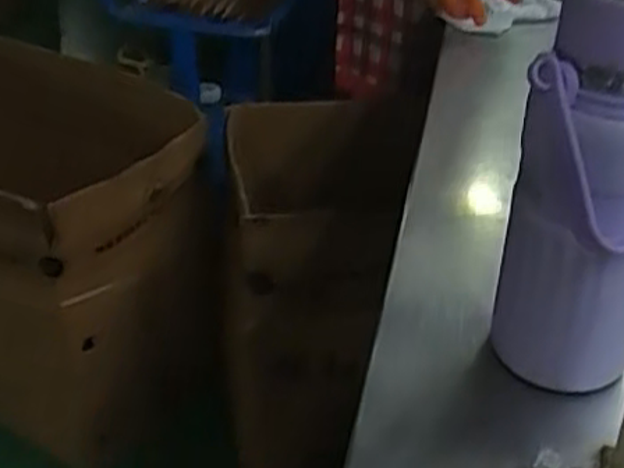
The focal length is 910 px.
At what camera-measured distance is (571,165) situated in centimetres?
49.1

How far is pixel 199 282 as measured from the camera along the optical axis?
4.065 ft

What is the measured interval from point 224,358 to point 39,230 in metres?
0.321

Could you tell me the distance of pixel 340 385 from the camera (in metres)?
1.247

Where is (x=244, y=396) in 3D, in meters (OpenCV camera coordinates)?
(-0.097, 0.234, 1.321)

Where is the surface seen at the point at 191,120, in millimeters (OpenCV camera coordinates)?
(-173, -163, 1304)

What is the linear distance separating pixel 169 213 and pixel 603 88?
2.681 feet

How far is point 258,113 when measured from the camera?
55.78 inches

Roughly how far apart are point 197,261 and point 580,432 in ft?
2.446

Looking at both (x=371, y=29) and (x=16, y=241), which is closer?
(x=16, y=241)

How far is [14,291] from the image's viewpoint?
125.3cm

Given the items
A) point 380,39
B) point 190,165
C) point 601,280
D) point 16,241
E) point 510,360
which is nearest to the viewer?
point 601,280

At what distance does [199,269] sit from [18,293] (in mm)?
253

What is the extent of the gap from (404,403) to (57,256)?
0.728 m

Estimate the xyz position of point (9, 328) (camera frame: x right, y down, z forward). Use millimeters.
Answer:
(-434, 134, 1319)

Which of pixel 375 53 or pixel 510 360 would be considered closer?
pixel 510 360

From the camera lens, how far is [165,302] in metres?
1.288

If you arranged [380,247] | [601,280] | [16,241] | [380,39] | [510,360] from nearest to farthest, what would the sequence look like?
[601,280]
[510,360]
[380,247]
[16,241]
[380,39]

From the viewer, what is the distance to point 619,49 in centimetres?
44.9

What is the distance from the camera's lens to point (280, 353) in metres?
1.253

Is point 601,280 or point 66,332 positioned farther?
point 66,332

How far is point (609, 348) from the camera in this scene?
539 millimetres

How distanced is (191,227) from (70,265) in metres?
0.165
